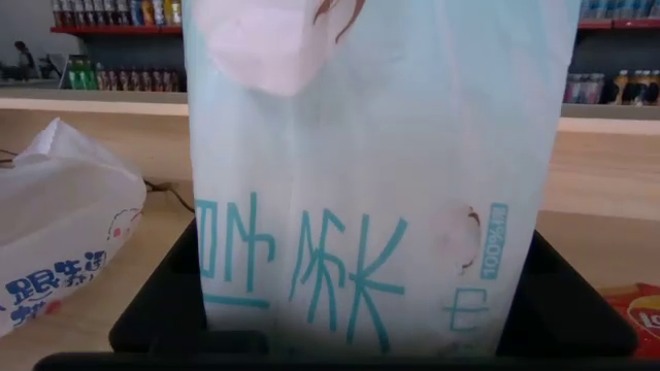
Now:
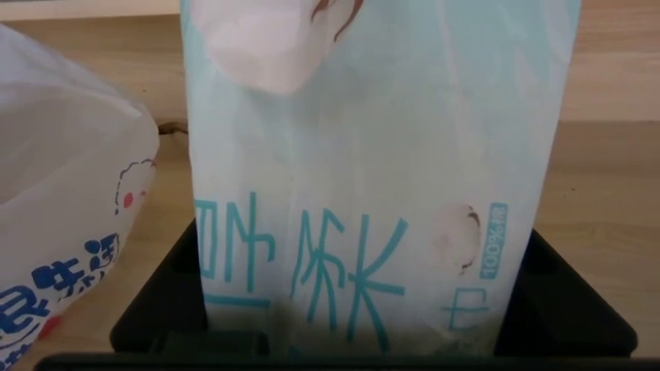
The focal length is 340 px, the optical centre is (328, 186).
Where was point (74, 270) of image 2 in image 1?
[76, 266]
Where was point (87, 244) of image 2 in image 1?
[86, 253]
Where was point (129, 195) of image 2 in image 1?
[118, 229]
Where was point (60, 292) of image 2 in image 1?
[66, 276]
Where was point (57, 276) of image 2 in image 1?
[66, 267]
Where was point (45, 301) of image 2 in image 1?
[58, 279]
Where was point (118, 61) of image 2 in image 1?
[137, 139]
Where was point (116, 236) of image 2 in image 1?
[104, 253]
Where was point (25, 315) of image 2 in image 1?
[47, 284]
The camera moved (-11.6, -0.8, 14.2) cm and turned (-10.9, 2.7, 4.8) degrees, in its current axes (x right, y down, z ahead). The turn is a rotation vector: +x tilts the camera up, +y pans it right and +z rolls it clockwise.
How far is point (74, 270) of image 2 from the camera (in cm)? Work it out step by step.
In image 1: (76, 266)
Lens distortion: small
With the camera's turn undone = (76, 266) rotated by (10.9, -2.7, -4.8) degrees = (64, 223)
Shift in y = 223 − 270 = -47 px
Pixels from centre = 223 − 186 = 37 px
Depth = (focal length × move down − pixels from centre × move ahead) / shift = (340 × (-0.8) − 37 × 14.2) / (-47) = (-272 − 525.4) / (-47) = -797.4 / (-47) = 17.0 cm
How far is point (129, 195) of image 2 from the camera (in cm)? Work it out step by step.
In image 1: (118, 229)
Lens distortion: small
With the camera's turn undone = (118, 229) rotated by (10.9, -2.7, -4.8) degrees = (99, 183)
Shift in x = 99 − 129 = -30 px
Pixels from centre = 99 − 328 = -229 px
Depth = (focal length × move right − pixels from centre × move ahead) / shift = (340 × (-11.6) − (-229) × 14.2) / (-30) = (-3944 − (-3251.8)) / (-30) = -692.2 / (-30) = 23.1 cm
